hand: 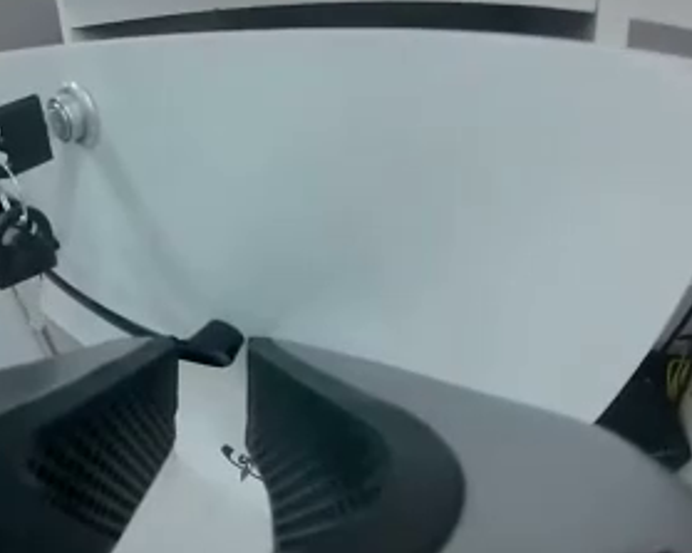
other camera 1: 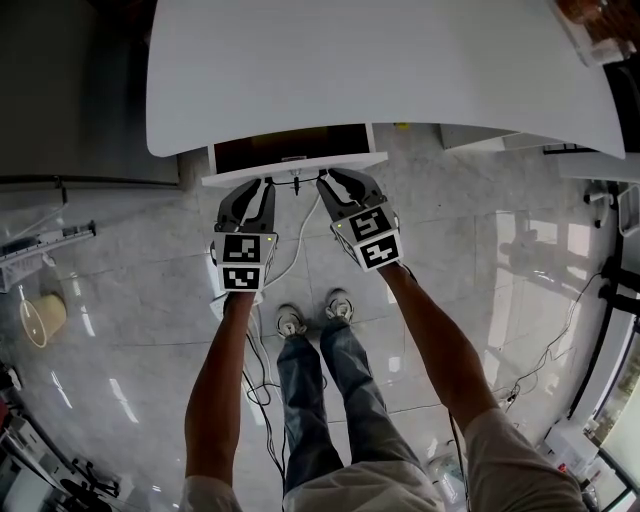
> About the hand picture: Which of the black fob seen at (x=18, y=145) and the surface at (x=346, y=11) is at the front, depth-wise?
The closer one is the black fob seen at (x=18, y=145).
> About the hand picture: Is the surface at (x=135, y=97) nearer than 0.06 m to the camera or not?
no
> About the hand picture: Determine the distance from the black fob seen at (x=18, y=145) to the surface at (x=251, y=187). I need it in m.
It comes to 0.092 m.
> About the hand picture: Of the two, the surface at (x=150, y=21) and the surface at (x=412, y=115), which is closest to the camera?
The surface at (x=412, y=115) is the nearer one.
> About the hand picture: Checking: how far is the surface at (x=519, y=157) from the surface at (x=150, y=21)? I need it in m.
0.228 m or so.
